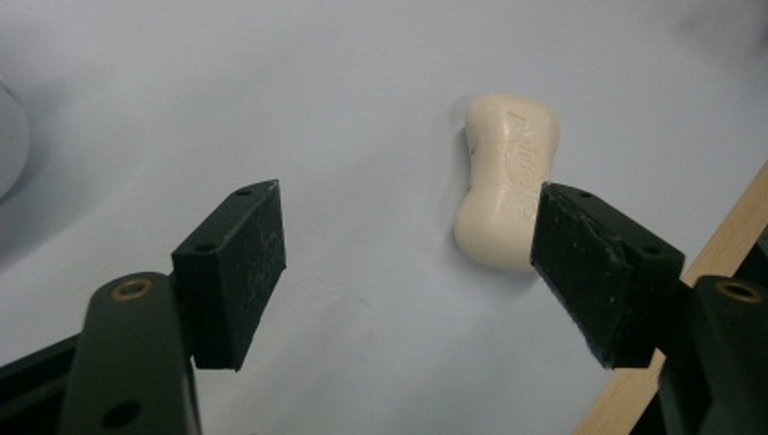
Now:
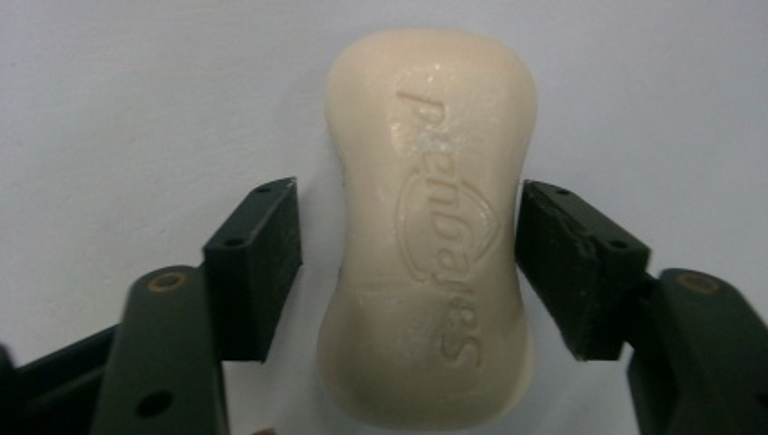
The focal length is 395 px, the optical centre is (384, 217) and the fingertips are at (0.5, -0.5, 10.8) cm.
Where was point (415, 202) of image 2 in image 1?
[513, 153]
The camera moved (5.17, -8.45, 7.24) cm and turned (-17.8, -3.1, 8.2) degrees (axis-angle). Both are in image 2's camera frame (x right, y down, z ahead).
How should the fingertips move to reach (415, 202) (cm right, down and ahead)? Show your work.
Match in image 1: (513, 153)
Lens distortion: small
Corrected for the turn = (513, 153) rotated by (17.8, 3.1, -8.2) degrees = (532, -10)
Disparity in y = -10 - 202 = -212 px
Pixels from centre = -10 - 217 = -227 px
Depth = (focal length * move down - pixels from centre * move ahead) / disparity = (395 * (-8.45) - (-227) * 7.24) / (-212) = (-3337.75 - (-1643.48)) / (-212) = -1694.27 / (-212) = 8.0 cm
Right of the camera = (x - centre x) * depth / focal length = (415 - 384) * 8.0 / 395 = 0.6 cm
Down from the camera = (y - centre y) * depth / focal length = (202 - 217) * 8.0 / 395 = -0.3 cm
Offset = (right, down, depth) - fingertips = (0.6, -0.3, 8.0) - (0.5, -0.5, 10.8) = (0.1, 0.2, -2.8) cm
Between the fingers? maybe
